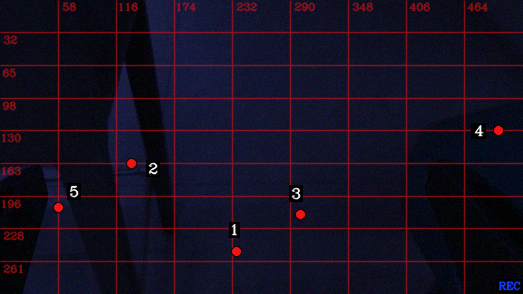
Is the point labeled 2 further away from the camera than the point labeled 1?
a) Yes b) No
a
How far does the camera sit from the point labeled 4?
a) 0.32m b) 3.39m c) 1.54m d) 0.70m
a
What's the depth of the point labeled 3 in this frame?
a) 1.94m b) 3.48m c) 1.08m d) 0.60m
c
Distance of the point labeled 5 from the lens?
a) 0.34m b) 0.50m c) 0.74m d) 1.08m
d
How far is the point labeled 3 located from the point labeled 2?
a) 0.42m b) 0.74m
a
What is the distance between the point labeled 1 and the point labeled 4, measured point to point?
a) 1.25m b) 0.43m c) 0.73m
c
